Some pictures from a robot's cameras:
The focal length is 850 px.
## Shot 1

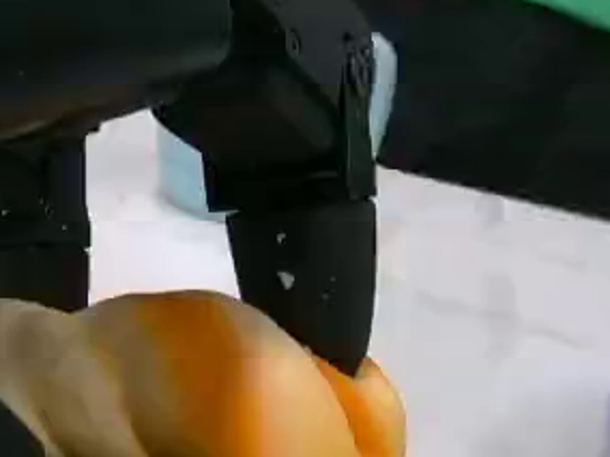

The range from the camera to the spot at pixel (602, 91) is 69.5 cm.
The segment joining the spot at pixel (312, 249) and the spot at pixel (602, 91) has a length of 61.9 cm.
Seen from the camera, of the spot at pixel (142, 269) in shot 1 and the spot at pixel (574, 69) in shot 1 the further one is the spot at pixel (574, 69) in shot 1.
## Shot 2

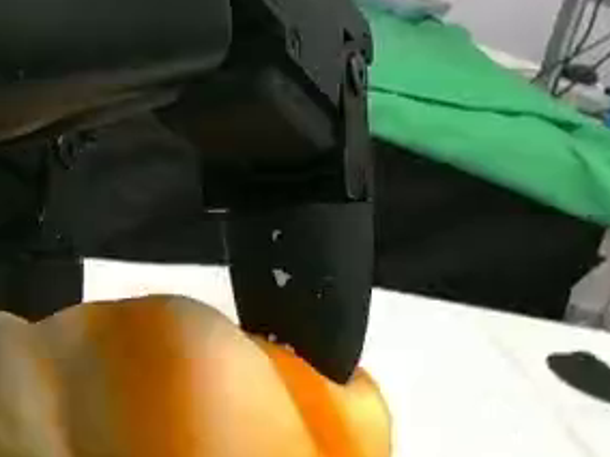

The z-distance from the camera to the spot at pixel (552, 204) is 74.7 cm.
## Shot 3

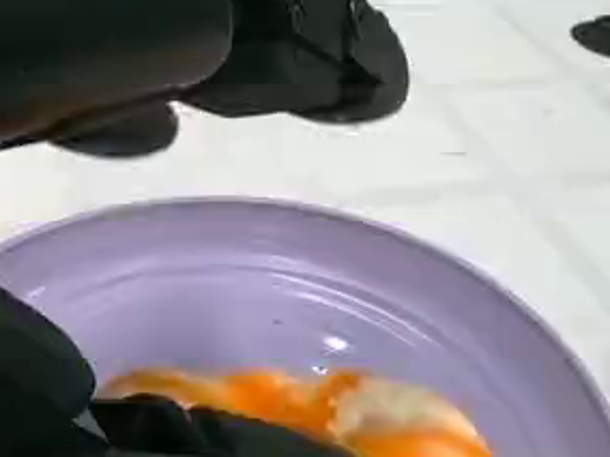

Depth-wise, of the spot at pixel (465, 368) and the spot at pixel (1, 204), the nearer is the spot at pixel (465, 368).
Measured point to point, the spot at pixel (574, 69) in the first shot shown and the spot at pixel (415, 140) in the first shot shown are 13.4 cm apart.
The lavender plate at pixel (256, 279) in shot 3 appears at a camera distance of 28.0 cm.
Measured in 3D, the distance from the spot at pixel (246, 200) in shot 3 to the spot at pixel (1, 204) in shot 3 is 10.9 cm.
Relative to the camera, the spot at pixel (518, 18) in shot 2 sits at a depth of 210.1 cm.
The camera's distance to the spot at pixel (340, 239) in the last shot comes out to 28.4 cm.
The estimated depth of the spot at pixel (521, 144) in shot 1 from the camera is 71.7 cm.
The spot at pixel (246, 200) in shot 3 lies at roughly 28.5 cm from the camera.
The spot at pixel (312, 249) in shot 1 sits 13.2 cm from the camera.
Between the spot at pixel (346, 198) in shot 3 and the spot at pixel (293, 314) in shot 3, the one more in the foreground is the spot at pixel (293, 314) in shot 3.
